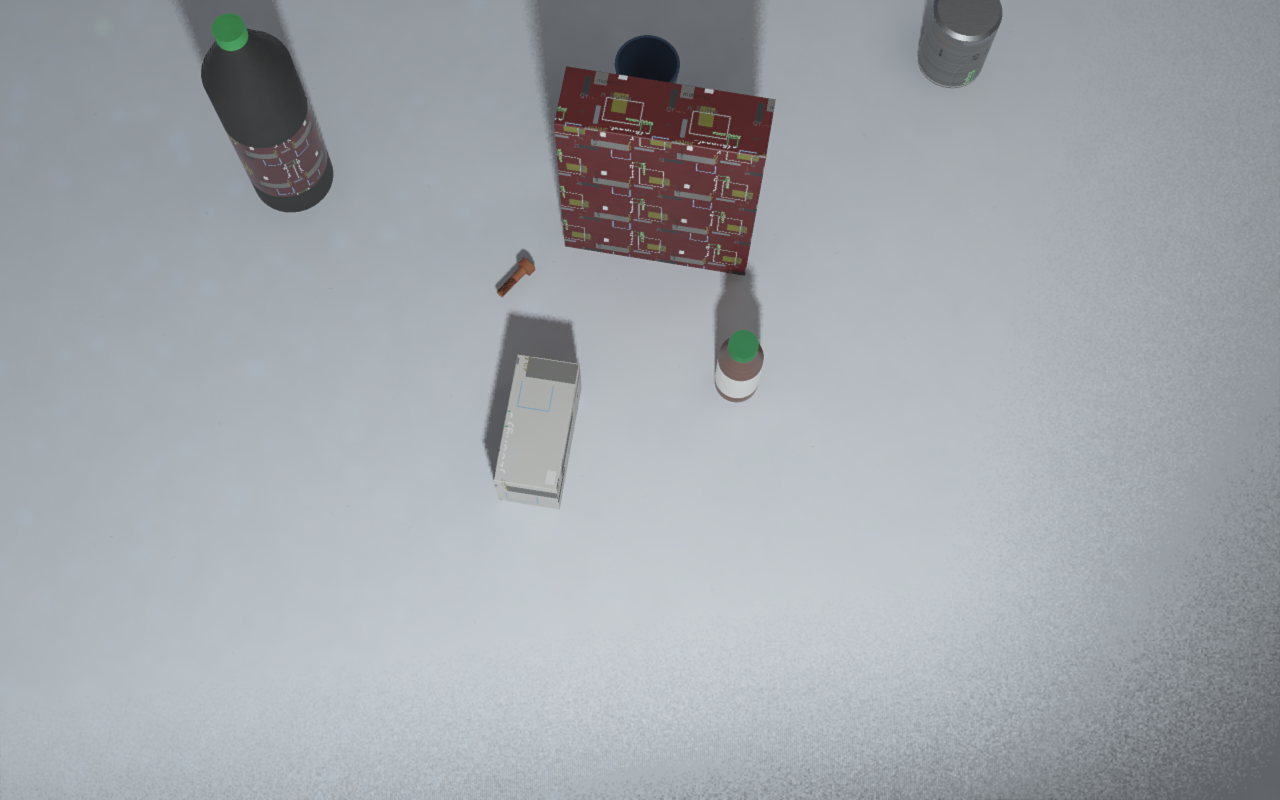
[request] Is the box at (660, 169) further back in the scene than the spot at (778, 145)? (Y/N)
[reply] N
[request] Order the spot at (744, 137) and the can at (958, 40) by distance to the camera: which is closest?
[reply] the spot at (744, 137)
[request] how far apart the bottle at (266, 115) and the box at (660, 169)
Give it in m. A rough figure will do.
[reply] around 0.4 metres
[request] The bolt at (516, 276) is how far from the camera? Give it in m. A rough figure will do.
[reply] around 1.8 metres
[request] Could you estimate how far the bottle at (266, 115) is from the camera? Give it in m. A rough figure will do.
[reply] around 1.6 metres
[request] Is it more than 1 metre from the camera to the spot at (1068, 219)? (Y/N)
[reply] Y
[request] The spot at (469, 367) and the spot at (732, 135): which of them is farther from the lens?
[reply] the spot at (469, 367)
